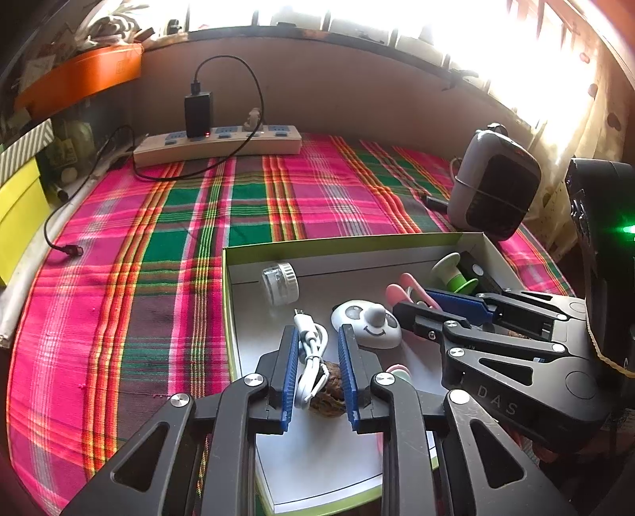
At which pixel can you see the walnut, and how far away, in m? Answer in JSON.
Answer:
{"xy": [329, 392], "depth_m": 0.102}

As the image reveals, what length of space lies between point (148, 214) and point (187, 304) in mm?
124

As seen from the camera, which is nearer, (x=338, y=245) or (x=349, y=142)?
(x=338, y=245)

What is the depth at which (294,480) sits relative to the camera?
0.288ft

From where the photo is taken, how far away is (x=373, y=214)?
25.0cm

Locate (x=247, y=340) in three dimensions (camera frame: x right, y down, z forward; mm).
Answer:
(-41, 42, 136)

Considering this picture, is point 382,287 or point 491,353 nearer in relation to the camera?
point 491,353

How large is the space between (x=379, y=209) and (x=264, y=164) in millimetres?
158

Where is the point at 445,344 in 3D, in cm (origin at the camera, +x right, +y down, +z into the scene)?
(6.3, 3.6, 10.4)

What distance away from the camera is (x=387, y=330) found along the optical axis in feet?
0.444

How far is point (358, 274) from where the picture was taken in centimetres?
18.6

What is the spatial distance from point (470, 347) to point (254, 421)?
10.0cm

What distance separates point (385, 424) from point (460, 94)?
25.02 inches

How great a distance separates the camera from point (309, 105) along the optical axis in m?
0.398

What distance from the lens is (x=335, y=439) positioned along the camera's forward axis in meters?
0.106

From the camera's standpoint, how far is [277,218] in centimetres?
21.7

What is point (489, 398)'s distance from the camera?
0.227 ft

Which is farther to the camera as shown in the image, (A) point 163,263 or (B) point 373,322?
(A) point 163,263
